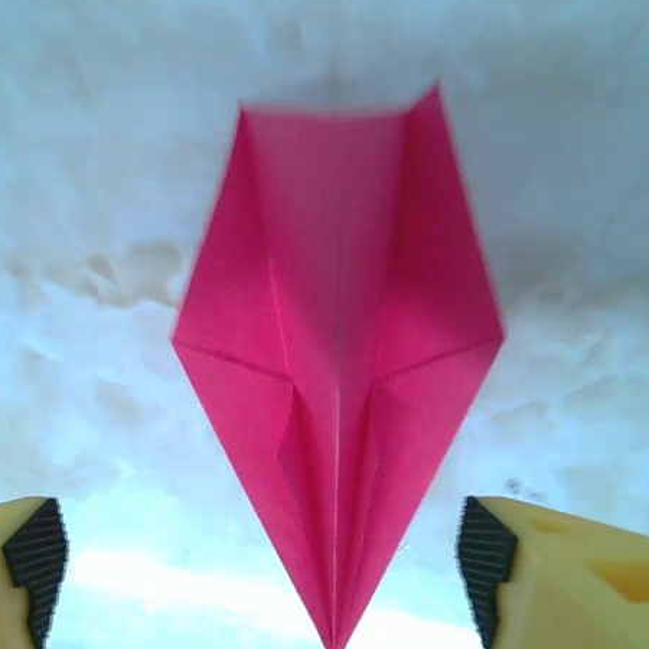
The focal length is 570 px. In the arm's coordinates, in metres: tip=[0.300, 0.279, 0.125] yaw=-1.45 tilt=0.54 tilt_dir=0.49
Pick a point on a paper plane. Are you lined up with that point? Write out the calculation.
Paper plane: at (338, 336)
Where the gripper would land: (323, 430)
Error right in the image ≈ 0.005 m
Error up in the image ≈ 0.031 m
Image right, in the arm's axes = (cos(yaw), sin(yaw)) = (cos(-1.45), sin(-1.45)) = (0.121, -0.993)
Image up, in the arm's axes = (-sin(yaw), cos(yaw)) = (0.993, 0.121)
Move = error right × image right + error up × image up = 0.005 × (0.121, -0.993) + 0.031 × (0.993, 0.121) = (0.031, -0.001) m
Target = tip + move = (0.300, 0.279) + (0.031, -0.001) = (0.331, 0.278) m
Length of the move = √(0.031² + (-0.001)²) = 0.031 m
Lined up (within 0.02 m)? 0.031 ≥ 0.02, so no
